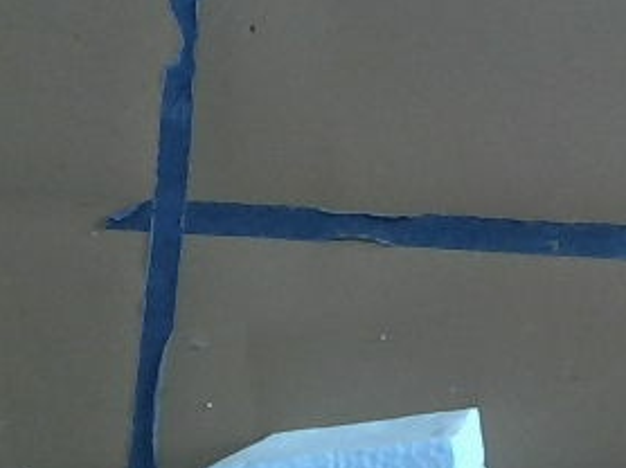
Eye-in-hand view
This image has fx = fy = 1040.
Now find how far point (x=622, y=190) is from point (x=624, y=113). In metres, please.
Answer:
Looks like 0.022 metres.
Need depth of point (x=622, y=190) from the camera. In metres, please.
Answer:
The depth is 0.286 metres.
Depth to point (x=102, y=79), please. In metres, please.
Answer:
About 0.323 metres.
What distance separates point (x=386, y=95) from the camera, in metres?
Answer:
Somewhere near 0.302 metres.
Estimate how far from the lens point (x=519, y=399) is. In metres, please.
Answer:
It's roughly 0.291 metres from the lens.
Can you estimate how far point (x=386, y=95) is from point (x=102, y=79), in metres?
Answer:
I get 0.086 metres.
